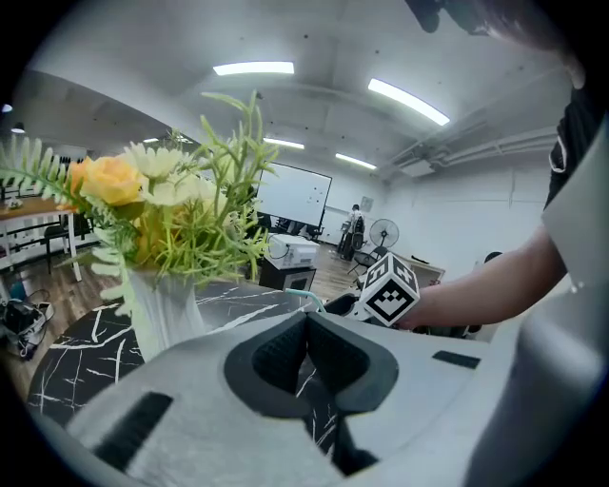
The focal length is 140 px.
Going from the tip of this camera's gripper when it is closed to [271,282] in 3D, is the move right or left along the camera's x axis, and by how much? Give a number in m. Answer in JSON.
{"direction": "left", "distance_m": 0.319}

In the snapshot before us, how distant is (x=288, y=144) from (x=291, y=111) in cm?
89.9

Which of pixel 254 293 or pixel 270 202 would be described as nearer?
pixel 254 293

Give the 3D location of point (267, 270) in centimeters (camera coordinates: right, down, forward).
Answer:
(-35.2, 27.7, 134.3)

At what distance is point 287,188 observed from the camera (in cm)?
236.2

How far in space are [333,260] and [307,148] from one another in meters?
3.955

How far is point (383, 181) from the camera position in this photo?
15.902ft

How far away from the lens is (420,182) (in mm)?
3184

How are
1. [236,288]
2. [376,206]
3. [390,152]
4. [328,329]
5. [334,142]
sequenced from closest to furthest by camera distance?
[328,329]
[236,288]
[390,152]
[334,142]
[376,206]

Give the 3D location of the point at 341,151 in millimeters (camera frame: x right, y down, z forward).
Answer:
(1221, -3016, 4250)

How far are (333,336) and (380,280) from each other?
0.140 metres

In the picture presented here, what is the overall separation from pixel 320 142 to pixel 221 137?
298.5 cm

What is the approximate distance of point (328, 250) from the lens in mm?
4650

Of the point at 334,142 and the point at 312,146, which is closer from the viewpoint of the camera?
the point at 334,142

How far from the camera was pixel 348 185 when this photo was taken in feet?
16.254

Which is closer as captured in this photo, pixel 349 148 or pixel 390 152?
pixel 390 152

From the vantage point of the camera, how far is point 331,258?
384.3 centimetres

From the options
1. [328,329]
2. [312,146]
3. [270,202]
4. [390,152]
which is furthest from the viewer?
[312,146]

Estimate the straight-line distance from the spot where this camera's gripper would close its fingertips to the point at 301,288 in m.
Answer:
1.385

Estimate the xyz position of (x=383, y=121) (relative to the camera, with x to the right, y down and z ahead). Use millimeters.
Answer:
(1724, -2659, 2361)

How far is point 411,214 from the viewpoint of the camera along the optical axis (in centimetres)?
337.8

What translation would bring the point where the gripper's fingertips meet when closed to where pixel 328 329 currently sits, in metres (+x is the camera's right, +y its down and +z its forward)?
(0.007, 0.003, -0.027)

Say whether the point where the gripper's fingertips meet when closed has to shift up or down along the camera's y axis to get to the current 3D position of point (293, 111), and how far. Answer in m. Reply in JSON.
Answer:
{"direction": "up", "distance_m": 3.376}

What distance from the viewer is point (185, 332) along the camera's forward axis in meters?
0.097

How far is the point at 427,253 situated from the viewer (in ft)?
8.474

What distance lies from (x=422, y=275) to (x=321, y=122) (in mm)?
4534

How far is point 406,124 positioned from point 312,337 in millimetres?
3872
